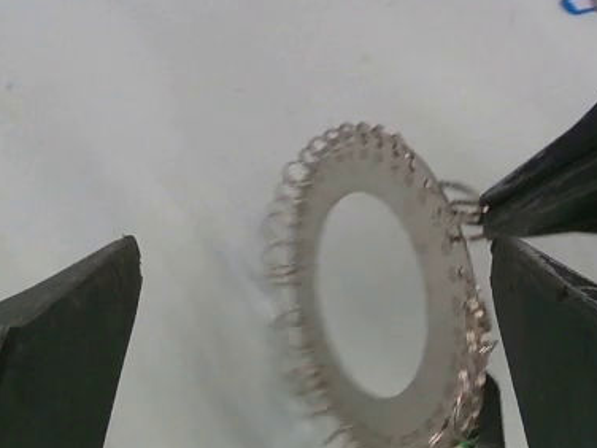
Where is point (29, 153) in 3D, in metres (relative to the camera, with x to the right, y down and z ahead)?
(-0.157, -0.042, 0.365)

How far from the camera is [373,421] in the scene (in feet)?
0.836

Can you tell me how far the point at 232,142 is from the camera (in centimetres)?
40.2

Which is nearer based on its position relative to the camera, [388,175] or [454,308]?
[454,308]

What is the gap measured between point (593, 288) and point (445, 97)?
1.236ft

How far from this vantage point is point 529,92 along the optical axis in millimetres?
490

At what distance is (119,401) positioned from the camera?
30.8 cm

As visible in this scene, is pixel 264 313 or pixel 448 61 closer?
pixel 264 313

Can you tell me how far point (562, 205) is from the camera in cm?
18.3

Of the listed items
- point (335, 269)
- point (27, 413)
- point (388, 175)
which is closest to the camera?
point (27, 413)

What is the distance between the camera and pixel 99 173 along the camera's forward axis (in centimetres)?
36.9

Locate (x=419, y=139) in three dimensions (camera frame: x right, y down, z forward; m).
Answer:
(0.087, -0.061, 0.438)

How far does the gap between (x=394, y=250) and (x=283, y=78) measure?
15.0 centimetres

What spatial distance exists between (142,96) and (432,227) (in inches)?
10.02

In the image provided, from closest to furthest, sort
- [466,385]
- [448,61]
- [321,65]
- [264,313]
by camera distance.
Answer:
[466,385], [264,313], [321,65], [448,61]

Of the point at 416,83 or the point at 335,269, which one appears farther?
the point at 416,83

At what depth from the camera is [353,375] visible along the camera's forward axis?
0.342m

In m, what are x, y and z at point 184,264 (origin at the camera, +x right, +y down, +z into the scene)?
(-0.063, 0.022, 0.352)

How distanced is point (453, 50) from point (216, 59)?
0.649 ft

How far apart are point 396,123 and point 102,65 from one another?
0.206m

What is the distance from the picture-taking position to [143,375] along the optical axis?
12.46 inches

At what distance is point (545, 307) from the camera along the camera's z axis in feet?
0.376

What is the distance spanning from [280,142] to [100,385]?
299mm
